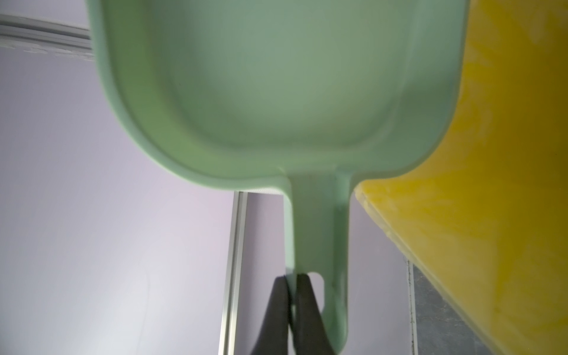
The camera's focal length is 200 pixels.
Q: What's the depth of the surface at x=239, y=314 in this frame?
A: 42.3 centimeters
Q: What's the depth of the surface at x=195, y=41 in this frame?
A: 7.9 centimeters
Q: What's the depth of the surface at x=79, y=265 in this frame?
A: 39.4 centimeters
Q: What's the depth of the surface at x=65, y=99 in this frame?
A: 42.5 centimeters
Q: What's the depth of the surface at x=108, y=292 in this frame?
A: 39.9 centimeters
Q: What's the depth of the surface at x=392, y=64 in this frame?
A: 10.8 centimeters
